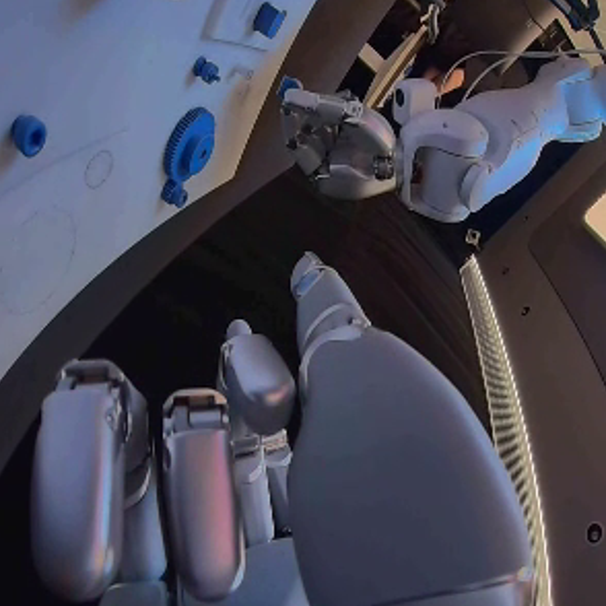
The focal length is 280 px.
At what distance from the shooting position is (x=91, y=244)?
18.6 centimetres

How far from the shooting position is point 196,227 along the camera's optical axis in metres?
0.412

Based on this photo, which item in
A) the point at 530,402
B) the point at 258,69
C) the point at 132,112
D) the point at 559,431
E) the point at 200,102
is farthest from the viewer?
the point at 530,402

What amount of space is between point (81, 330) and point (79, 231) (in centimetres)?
11.1

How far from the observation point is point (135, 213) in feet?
0.745

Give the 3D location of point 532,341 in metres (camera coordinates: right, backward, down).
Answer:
(1.532, -1.463, 0.132)

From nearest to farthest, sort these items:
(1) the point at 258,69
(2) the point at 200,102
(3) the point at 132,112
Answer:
(3) the point at 132,112 < (2) the point at 200,102 < (1) the point at 258,69

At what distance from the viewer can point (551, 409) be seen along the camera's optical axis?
109.5 centimetres

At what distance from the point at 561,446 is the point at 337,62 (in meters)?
1.596

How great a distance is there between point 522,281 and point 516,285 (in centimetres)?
6.0

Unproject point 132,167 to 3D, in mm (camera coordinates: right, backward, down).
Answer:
(-132, -192, -90)

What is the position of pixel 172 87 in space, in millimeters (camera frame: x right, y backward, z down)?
(-98, -181, -134)

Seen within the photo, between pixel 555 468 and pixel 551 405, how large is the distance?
0.326 metres

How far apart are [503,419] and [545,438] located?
0.969 ft

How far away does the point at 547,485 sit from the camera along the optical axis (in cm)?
87.9

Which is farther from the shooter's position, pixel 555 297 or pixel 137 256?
pixel 555 297

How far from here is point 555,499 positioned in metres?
0.805

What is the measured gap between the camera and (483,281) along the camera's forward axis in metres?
2.253

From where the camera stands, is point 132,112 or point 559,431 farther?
point 559,431

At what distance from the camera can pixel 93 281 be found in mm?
224

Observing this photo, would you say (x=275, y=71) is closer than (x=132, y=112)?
No

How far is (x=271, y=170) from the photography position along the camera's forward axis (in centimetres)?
59.9

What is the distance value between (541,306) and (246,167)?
210.2 centimetres
